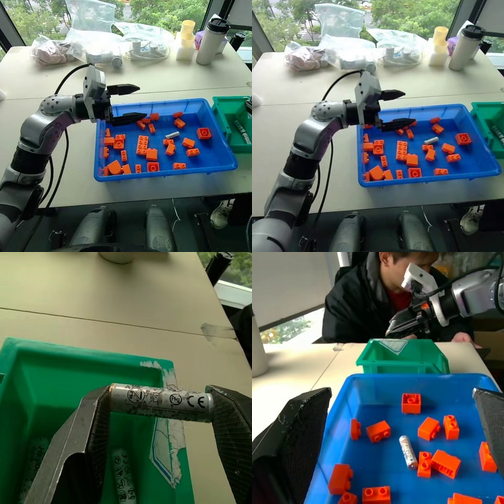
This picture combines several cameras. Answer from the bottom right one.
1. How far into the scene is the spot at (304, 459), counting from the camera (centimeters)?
about 6.9cm
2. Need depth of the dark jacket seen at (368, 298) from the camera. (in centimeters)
about 74.4cm
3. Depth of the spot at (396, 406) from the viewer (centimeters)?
about 34.7cm
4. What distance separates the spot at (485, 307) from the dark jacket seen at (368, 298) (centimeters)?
about 51.4cm
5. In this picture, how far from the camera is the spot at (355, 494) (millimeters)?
about 223mm
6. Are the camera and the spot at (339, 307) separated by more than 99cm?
no
